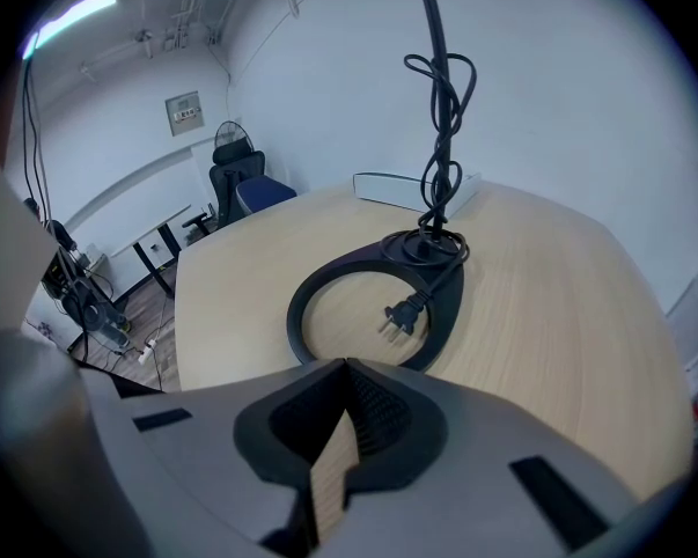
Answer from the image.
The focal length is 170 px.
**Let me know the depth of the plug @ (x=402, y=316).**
~14.1 cm

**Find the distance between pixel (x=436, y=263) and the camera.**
~16.6 cm

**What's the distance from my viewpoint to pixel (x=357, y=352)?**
~13.7 cm

